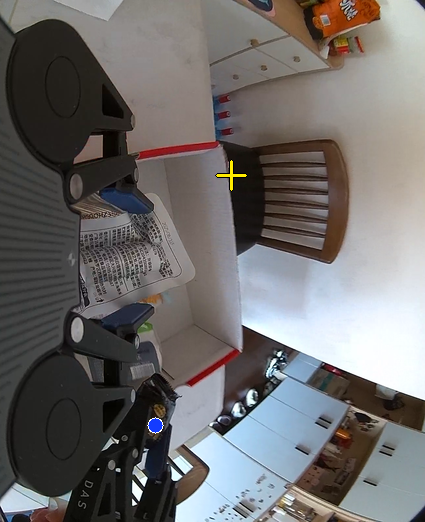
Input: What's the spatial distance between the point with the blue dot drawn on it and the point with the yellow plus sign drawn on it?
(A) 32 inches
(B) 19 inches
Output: A
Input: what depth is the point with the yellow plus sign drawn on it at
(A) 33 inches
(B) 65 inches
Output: A
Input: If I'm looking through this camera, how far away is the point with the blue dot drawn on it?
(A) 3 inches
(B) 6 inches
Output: B
